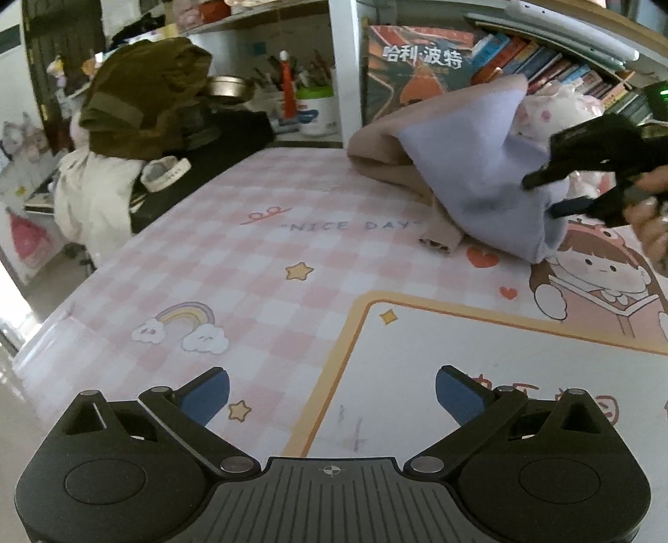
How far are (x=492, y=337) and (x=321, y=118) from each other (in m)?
0.539

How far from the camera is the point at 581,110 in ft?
0.990

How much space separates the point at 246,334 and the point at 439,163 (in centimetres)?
23.9

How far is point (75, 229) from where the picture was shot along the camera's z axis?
49.1cm

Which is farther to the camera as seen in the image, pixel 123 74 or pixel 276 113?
pixel 276 113

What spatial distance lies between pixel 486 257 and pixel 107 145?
619 mm

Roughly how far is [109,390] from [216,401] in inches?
6.55

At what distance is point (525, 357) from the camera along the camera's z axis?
0.202 metres

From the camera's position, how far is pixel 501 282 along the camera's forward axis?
0.868 ft

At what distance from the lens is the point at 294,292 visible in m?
0.275

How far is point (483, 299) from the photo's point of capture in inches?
9.88

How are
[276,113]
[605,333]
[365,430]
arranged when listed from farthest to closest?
[276,113]
[605,333]
[365,430]

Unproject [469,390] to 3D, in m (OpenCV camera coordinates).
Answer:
(0.047, 0.041, 0.100)

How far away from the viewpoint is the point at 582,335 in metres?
0.208

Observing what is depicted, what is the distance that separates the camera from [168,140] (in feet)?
1.568

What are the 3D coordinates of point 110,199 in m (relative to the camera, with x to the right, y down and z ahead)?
(-0.359, -0.123, 0.427)

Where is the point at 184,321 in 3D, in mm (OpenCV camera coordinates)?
(-129, 42, 258)

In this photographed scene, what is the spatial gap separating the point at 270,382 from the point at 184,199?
366 millimetres

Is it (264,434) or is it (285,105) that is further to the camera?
(285,105)

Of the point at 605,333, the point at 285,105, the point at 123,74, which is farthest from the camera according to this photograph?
the point at 285,105

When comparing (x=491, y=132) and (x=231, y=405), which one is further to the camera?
(x=491, y=132)

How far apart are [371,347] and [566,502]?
0.189m

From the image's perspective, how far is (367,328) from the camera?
0.238 m
